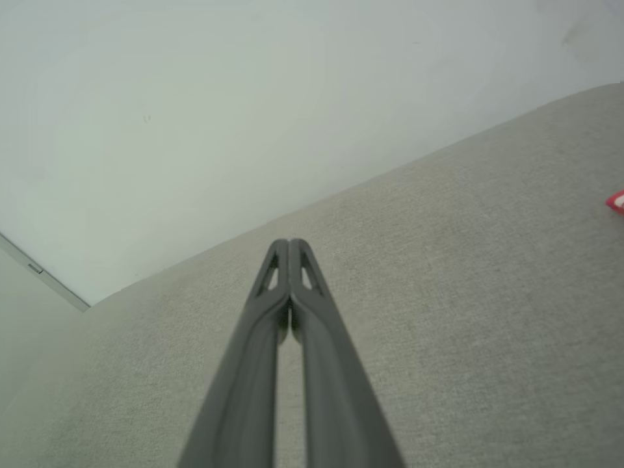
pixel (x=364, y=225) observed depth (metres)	0.39
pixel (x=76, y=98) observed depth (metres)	0.62
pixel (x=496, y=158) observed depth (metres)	0.37
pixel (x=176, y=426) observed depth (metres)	0.28
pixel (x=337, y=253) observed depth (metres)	0.37
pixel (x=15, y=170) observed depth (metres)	0.73
